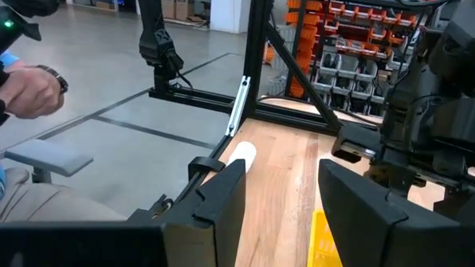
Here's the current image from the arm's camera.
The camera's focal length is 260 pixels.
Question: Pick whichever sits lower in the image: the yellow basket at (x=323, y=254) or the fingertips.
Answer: the yellow basket at (x=323, y=254)

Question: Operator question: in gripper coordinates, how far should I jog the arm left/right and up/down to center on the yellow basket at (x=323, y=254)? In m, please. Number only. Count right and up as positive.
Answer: 0.070, -0.199

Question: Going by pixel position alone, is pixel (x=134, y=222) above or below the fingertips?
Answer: below

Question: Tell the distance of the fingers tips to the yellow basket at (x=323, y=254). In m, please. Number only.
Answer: 0.252

